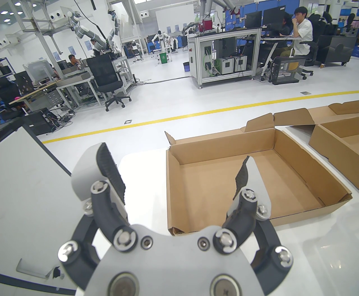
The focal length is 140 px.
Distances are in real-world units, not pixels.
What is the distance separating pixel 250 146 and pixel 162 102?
2.56m

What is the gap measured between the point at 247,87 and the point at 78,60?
13.727 ft

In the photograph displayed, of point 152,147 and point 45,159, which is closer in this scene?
point 45,159

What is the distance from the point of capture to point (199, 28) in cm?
269.4

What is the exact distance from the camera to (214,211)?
11.31 inches

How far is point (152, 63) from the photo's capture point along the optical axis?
5.60 meters

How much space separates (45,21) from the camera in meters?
2.71

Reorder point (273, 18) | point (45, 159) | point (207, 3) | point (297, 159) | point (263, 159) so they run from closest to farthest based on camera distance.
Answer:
point (297, 159) → point (263, 159) → point (45, 159) → point (273, 18) → point (207, 3)

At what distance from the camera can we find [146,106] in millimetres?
2710

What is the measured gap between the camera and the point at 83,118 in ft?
9.38

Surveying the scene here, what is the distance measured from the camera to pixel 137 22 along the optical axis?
5.32 m

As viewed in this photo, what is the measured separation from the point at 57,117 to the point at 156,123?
2.56 metres

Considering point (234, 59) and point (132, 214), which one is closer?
point (132, 214)

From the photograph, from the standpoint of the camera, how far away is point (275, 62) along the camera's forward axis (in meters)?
2.38

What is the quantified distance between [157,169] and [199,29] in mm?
3517

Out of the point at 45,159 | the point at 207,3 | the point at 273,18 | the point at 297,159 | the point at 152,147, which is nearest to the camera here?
the point at 297,159

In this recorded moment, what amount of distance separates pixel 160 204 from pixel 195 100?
2447 millimetres

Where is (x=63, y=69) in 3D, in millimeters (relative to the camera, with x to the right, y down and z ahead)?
(-3081, -2222, 3478)

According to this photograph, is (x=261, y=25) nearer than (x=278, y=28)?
No

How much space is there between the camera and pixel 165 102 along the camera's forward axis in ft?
8.73

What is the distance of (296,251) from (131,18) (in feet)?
24.71

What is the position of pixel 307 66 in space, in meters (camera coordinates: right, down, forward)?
(3.132, -1.965, 2.864)

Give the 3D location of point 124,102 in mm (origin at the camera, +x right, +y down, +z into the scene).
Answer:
(-1208, -1113, 3141)
